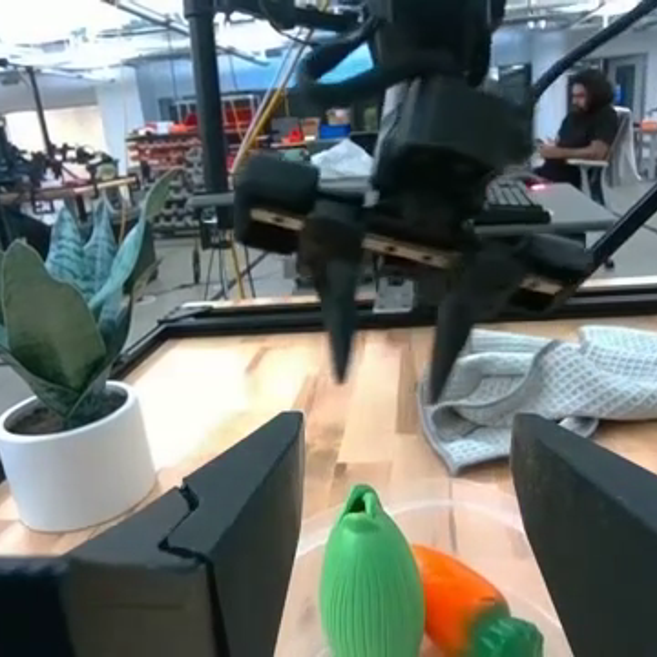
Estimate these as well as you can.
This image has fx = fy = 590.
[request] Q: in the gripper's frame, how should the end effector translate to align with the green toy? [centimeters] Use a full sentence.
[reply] For a straight-on approach to the green toy, shift the end effector 0.3 centimeters to the left and 12.5 centimeters down.
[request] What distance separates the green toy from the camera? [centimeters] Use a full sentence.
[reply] From the lens, the green toy is about 24.0 centimeters away.
